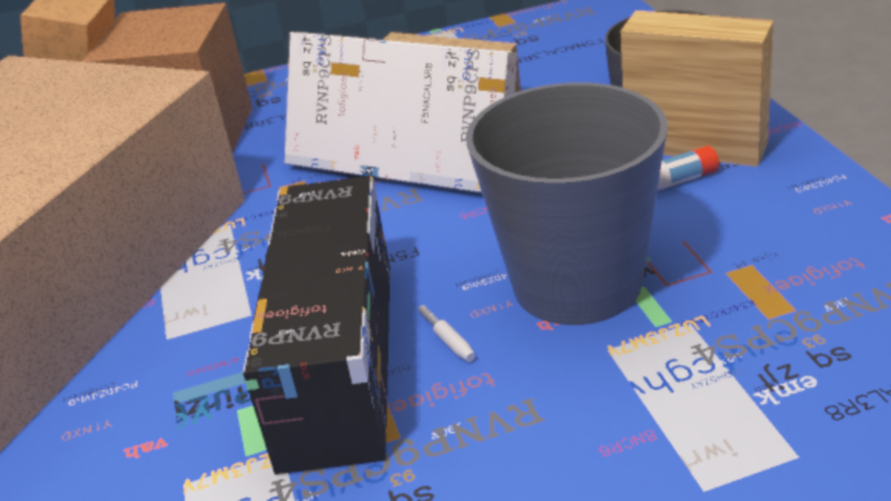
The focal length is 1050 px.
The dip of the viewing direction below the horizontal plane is 35°.
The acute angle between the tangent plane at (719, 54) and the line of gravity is 0°.
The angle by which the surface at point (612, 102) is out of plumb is 9°.
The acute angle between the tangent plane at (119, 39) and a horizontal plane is 0°.
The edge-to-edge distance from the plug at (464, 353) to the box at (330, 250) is 0.014m.
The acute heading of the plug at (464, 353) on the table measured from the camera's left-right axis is 59°.
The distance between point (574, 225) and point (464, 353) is 0.078m.
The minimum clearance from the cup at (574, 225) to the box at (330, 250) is 0.052m.
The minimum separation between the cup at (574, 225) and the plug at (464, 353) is 0.035m.
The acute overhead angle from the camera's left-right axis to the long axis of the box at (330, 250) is 88°.
